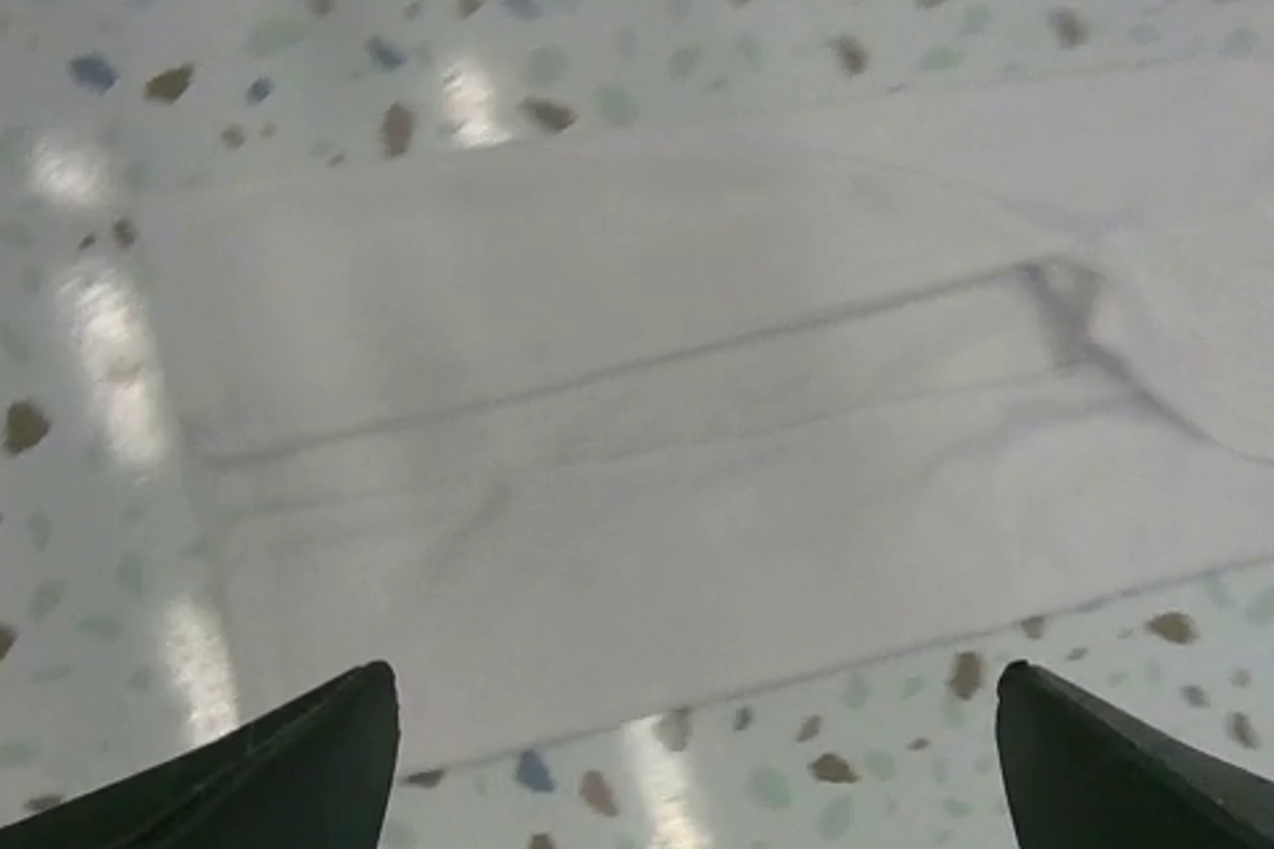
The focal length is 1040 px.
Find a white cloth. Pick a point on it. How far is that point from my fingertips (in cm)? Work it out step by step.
Where the fingertips would meet: pixel (694, 692), depth ≈ 14.9 cm
White cloth: pixel (597, 431), depth ≈ 40.9 cm
Forward = object depth − fingertip depth = 40.9 − 14.9 = 26.0 cm
Right of the fingertips ≈ -4.1 cm
Down from the fingertips ≈ -7.1 cm
Distance = √(forward² + right² + down²) = √(26.0² + (-4.1)² + (-7.1)²) = 27.3 cm
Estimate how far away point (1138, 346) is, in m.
0.460
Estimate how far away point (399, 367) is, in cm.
39.4
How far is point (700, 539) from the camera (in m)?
0.416
